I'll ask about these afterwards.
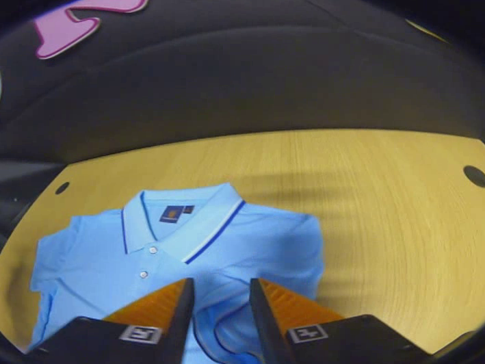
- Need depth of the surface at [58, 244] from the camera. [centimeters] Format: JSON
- {"value_cm": 27.9}
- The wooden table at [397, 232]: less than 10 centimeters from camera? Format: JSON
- {"value": false}
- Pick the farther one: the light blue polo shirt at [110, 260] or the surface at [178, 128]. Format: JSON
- {"value": "surface at [178, 128]"}
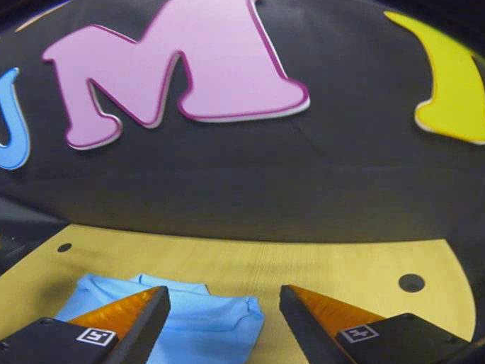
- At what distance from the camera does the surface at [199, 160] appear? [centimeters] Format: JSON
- {"value_cm": 35.6}
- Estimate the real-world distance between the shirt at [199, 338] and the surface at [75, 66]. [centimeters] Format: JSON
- {"value_cm": 52.3}
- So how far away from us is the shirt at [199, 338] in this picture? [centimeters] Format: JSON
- {"value_cm": 25.6}
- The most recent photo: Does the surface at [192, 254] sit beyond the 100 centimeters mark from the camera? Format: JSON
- {"value": false}
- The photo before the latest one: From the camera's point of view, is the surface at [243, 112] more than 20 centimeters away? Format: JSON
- {"value": true}
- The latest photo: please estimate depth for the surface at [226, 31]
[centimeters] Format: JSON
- {"value_cm": 21.4}
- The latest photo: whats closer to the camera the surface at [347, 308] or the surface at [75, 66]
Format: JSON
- {"value": "surface at [347, 308]"}
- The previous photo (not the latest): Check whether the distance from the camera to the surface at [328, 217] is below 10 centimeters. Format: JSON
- {"value": false}
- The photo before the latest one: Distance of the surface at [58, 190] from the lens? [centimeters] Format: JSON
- {"value_cm": 44.8}
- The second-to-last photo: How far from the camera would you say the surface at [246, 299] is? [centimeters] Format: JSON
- {"value_cm": 17.6}
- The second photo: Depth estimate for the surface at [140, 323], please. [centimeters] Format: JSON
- {"value_cm": 7.6}
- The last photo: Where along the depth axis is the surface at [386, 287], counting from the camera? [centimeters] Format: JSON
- {"value_cm": 32.0}
